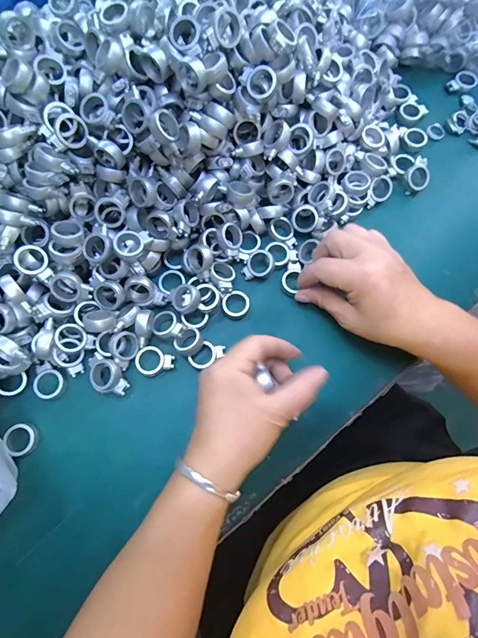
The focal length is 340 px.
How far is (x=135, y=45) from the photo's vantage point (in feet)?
0.935

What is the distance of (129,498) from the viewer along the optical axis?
29.0 centimetres

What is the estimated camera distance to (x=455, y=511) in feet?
0.681

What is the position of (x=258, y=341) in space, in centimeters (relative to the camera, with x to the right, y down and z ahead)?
(1.5, 1.7, 26.8)

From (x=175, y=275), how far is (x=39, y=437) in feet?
0.609

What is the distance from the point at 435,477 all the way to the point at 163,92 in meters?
0.370

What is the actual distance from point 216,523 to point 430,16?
561mm

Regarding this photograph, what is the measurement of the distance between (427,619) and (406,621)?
0.038 feet

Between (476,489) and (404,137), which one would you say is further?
(404,137)

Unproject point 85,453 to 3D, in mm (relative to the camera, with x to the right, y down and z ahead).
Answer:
(-134, 117, 299)

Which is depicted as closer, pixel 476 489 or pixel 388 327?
pixel 476 489

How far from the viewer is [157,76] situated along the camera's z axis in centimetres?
29.7

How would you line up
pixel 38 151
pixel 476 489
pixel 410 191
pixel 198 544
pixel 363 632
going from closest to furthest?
pixel 363 632 < pixel 476 489 < pixel 198 544 < pixel 38 151 < pixel 410 191

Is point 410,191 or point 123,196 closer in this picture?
point 123,196

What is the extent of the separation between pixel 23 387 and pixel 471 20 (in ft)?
1.993

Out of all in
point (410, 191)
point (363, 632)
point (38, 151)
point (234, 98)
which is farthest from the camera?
point (410, 191)

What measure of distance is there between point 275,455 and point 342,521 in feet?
0.249

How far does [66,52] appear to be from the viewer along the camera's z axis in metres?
0.298

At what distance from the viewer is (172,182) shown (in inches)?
12.44

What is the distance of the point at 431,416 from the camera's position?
0.398 metres

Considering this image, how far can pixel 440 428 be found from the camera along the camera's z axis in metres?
0.405

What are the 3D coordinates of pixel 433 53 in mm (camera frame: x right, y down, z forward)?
(228, -311, 403)

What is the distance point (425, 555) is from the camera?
19.2 cm
